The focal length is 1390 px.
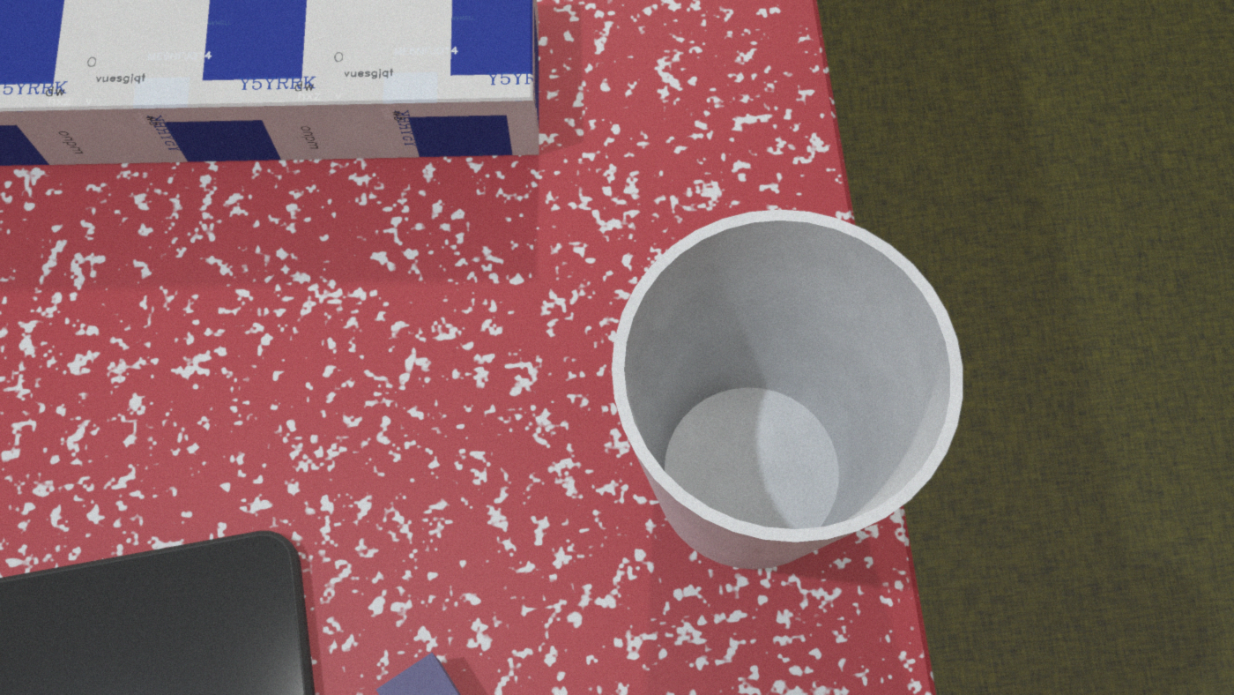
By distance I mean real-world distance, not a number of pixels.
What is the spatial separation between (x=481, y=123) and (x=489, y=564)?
0.463 feet

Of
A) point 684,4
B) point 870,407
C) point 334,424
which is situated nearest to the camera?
point 870,407

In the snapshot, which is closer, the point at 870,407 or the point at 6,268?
the point at 870,407

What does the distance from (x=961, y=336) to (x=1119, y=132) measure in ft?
1.005

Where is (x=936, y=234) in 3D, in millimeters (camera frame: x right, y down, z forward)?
(340, -121, 1477)

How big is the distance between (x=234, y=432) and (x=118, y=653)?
2.94 inches

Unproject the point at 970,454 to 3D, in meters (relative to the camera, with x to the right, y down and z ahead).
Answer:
(0.355, 0.108, 1.394)

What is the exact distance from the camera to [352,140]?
458 millimetres

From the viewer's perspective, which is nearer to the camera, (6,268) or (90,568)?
(90,568)

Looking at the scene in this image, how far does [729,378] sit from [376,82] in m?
0.145

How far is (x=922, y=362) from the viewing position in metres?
0.357

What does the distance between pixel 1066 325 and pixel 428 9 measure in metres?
1.129

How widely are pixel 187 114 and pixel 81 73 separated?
36 mm

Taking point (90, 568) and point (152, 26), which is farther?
point (152, 26)

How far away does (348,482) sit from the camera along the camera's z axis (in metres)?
0.432

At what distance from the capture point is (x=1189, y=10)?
1571 millimetres

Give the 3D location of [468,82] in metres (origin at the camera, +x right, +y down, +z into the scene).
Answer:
(-0.047, -0.084, 0.438)

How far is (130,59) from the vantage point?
441 millimetres

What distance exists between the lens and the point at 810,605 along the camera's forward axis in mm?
419

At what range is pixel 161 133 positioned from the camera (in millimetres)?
451

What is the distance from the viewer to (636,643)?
1.363ft

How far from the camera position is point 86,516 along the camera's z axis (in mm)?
429

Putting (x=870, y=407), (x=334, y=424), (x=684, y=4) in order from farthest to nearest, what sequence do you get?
(x=684, y=4) → (x=334, y=424) → (x=870, y=407)
